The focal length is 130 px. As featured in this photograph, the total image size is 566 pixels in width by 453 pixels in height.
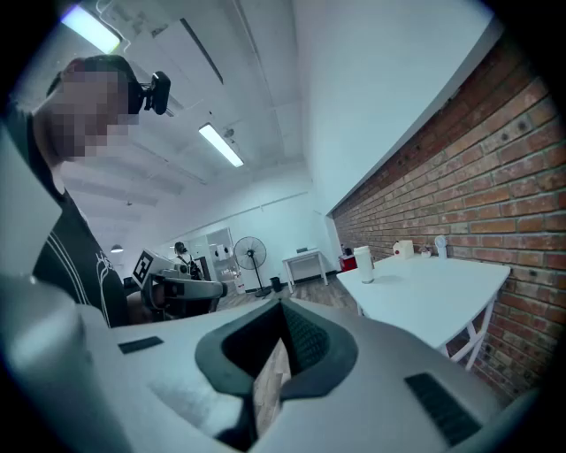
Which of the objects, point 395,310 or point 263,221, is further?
point 263,221

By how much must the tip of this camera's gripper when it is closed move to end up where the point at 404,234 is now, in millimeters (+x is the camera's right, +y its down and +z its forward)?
(937, -15, 696)

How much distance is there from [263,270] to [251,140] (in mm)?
2991

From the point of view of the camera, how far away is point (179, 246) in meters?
2.37

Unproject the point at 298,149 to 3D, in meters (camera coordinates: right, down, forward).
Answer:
(0.397, -1.995, 2.974)

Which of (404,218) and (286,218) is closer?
(404,218)

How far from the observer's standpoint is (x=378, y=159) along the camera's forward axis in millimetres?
701

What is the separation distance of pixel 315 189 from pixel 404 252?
272.5cm

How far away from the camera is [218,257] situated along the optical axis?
138.10 inches

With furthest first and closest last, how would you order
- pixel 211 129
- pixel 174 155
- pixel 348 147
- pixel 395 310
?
pixel 174 155
pixel 211 129
pixel 348 147
pixel 395 310

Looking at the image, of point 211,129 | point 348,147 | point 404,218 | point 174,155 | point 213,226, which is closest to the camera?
point 404,218

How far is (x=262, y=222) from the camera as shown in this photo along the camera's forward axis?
3.33m

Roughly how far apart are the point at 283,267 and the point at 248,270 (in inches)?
37.09

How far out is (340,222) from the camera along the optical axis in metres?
2.46

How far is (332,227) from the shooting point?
2979 millimetres

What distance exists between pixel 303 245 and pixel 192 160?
3.35 metres

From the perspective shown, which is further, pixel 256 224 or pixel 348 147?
pixel 256 224

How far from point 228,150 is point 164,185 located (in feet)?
8.93

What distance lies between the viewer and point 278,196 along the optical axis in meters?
3.30

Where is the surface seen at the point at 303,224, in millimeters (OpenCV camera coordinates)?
(515, -133, 3163)

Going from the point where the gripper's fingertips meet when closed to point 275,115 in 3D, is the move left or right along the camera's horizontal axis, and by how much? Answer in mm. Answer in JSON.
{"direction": "left", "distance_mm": 112}

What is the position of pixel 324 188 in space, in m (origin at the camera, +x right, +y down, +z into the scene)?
(0.778, -0.781, 2.356)

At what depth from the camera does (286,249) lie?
3.19 metres

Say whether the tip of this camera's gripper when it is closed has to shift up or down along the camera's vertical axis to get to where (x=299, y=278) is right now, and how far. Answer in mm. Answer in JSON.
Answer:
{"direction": "down", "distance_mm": 1114}

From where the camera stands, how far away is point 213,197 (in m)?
3.57

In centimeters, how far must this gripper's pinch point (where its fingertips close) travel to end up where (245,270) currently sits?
352.2

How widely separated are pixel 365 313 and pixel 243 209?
11.196 feet
